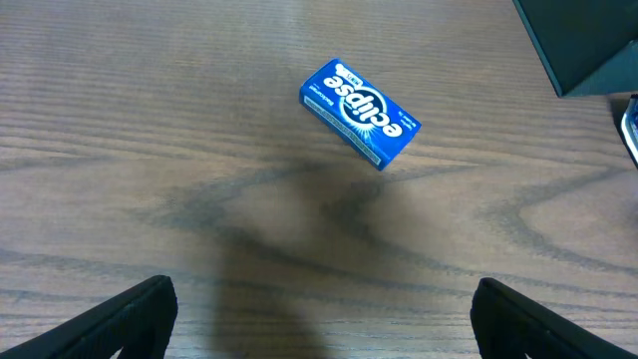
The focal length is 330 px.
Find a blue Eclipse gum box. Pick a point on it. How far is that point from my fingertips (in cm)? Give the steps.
Where the fingertips would meet: at (318, 294), depth ≈ 9.5 cm
Blue Eclipse gum box: at (357, 111), depth ≈ 20.8 cm
Ahead = object depth - fingertip depth = 20.8 - 9.5 = 11.3 cm
Right of the fingertips ≈ 2.4 cm
Down from the fingertips ≈ -7.8 cm
Total distance = √(ahead² + right² + down²) = √(11.3² + 2.4² + (-7.8)²) = 13.9 cm
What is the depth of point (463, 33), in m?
0.271
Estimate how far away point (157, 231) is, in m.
0.196
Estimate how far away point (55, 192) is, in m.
0.199
